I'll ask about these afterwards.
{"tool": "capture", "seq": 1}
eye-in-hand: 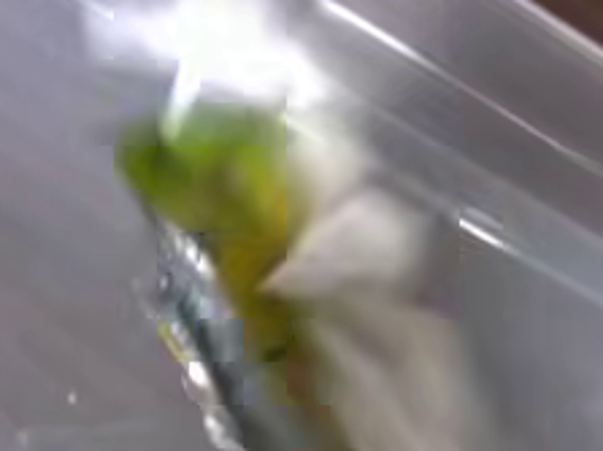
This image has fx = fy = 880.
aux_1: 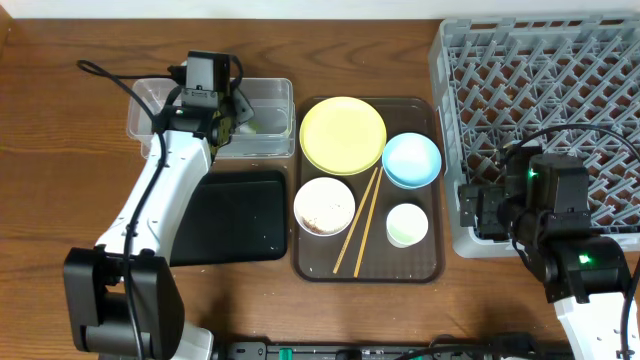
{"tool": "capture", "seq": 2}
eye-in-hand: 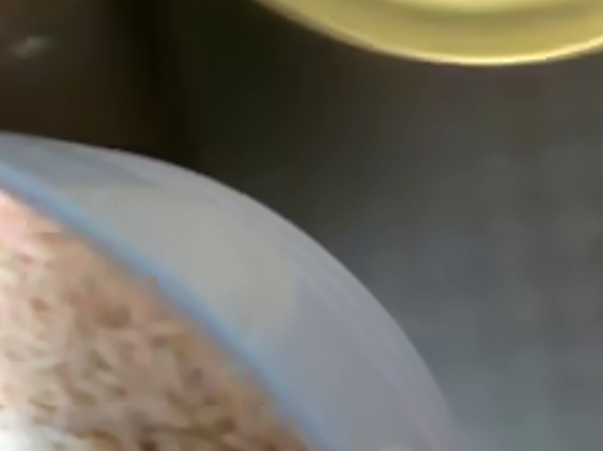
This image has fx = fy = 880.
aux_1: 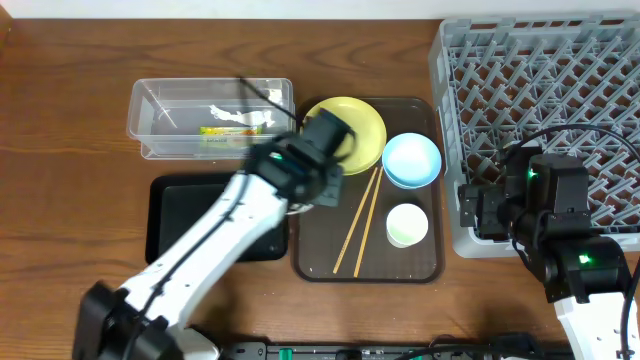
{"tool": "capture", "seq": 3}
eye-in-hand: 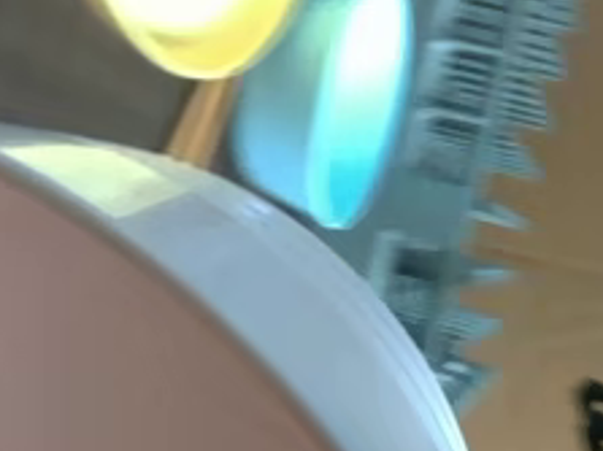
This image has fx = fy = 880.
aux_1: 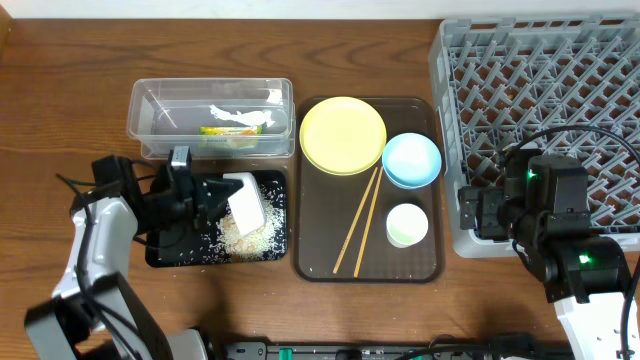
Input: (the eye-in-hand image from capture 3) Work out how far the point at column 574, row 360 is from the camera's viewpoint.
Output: That's 101.8 cm.
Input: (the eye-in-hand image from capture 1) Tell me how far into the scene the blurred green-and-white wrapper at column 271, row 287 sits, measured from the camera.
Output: It's about 23.0 cm away.
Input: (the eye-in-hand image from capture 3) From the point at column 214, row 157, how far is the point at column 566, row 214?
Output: Looks like 71.9 cm.
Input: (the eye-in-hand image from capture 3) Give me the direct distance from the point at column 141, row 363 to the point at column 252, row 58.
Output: Roughly 24.9 cm.
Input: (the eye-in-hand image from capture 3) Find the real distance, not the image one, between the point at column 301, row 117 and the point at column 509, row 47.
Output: I'd say 16.3 cm.
